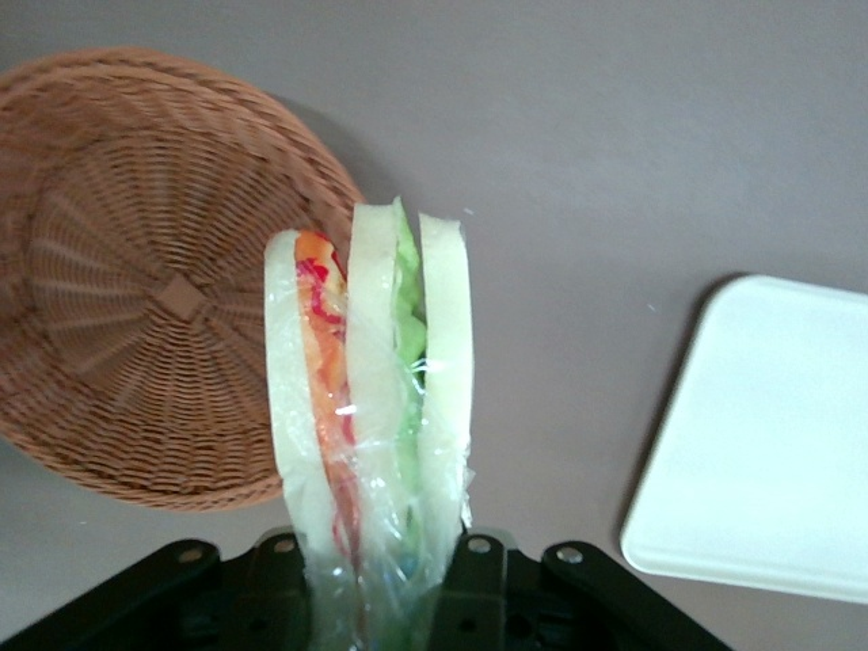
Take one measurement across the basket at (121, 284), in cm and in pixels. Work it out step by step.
Actual size ≈ 28.7 cm
Edges: (181, 58), (181, 509)
Apparent size = 509 − 58 = 451 px
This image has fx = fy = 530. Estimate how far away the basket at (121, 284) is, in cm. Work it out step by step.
Distance = focal length × actual size ÷ apparent size = 530 × 28.7 ÷ 451 = 33.7 cm
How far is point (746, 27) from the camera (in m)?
0.323
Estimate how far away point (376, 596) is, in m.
0.116
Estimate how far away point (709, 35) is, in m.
0.324
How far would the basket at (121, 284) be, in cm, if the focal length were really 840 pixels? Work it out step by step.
Distance = focal length × actual size ÷ apparent size = 840 × 28.7 ÷ 451 = 53.5 cm
